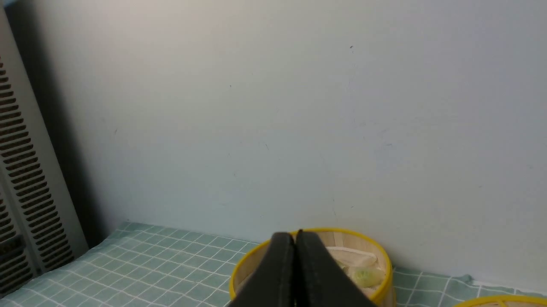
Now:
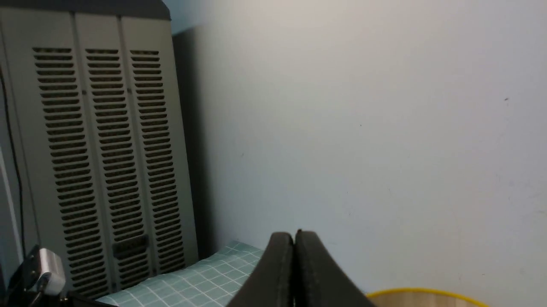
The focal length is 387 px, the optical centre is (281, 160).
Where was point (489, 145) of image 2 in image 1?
[342, 93]
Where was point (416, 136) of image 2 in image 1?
[281, 92]
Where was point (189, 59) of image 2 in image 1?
[32, 33]
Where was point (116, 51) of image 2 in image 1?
out of view
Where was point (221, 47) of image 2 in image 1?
[67, 15]
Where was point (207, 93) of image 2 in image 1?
[62, 69]
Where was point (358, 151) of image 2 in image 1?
[232, 113]
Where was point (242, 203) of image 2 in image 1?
[126, 182]
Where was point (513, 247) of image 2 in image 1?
[372, 180]
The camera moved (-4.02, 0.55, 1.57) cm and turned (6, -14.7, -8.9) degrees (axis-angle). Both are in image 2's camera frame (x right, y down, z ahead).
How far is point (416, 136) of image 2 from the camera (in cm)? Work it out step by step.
Match in image 1: (281, 92)
Lens distortion: small
Without the rotation = (281, 92) rotated by (-6, 14.7, 8.9) degrees = (389, 140)
Disparity in x = 389 - 416 = -27 px
Pixels from centre = 389 - 281 = 108 px
Depth = (focal length · move right - pixels from centre · move ahead) / disparity = (387 · (-4.02) - 108 · 1.57) / (-27) = (-1555.74 - 169.56) / (-27) = -1725.3 / (-27) = 63.9 cm
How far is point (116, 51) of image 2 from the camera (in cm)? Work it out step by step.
Match in image 1: out of view, so can't triangulate
Depth ≈ 86.8 cm
